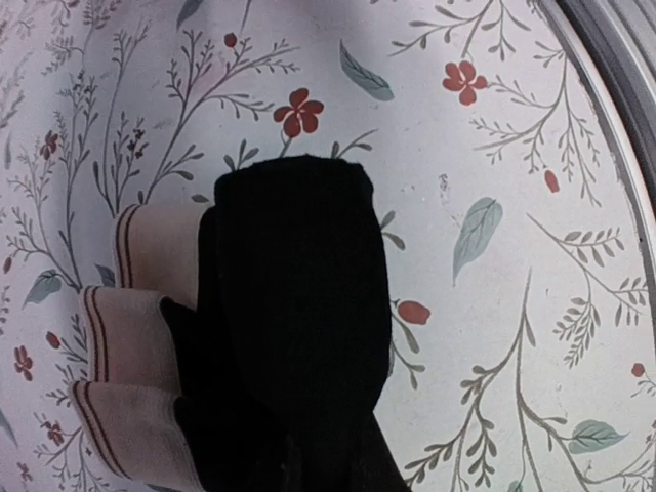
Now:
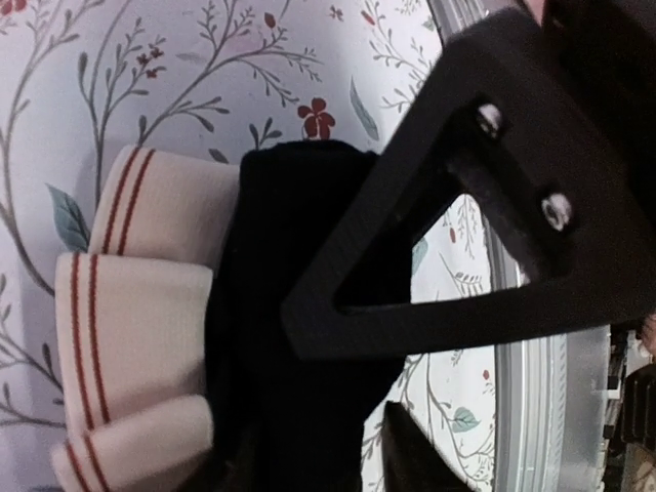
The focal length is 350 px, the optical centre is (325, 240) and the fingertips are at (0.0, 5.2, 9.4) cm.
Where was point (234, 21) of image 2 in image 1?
[195, 64]
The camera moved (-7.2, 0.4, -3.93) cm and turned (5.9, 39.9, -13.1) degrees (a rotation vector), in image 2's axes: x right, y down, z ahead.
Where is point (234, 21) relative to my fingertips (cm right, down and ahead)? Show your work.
Same point in image 1: (195, 64)
Lens distortion: large, but it mostly cancels out here
Without the rotation = (195, 64) rotated by (-5.9, -39.9, 13.1) degrees = (-148, -78)
Shift in x = -148 - 234 = -382 px
Pixels from centre = -148 - 325 = -473 px
Depth = (focal length * move right - pixels from centre * move ahead) / shift = (350 * (-7.2) - (-473) * (-3.93)) / (-382) = (-2520 - 1858.89) / (-382) = -4378.89 / (-382) = 11.5 cm
Right of the camera: about -3.6 cm
Down from the camera: about -8.6 cm
Offset = (right, down, depth) - fingertips = (-3.6, -8.6, 11.5) - (0.0, 5.2, 9.4) = (-3.6, -13.8, 2.1) cm
Between the fingers? no
